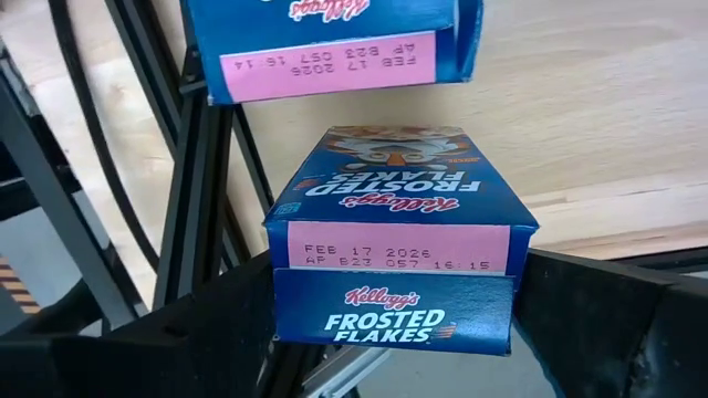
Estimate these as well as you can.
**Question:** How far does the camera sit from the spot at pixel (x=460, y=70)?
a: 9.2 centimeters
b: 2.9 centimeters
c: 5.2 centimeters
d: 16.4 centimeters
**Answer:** a

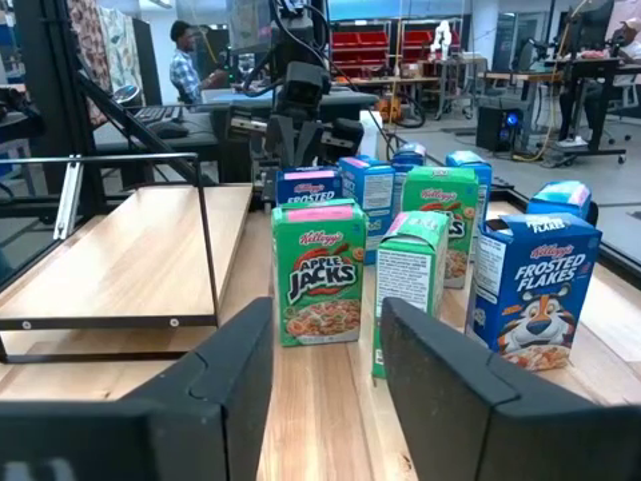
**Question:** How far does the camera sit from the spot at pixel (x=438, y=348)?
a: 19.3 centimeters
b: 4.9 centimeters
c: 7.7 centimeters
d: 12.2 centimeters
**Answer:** c

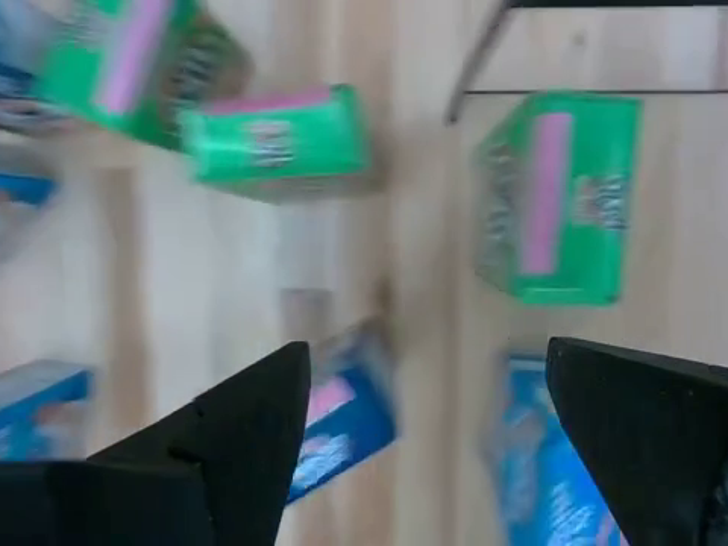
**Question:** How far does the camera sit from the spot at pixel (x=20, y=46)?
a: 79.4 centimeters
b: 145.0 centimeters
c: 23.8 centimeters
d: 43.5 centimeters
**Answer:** c

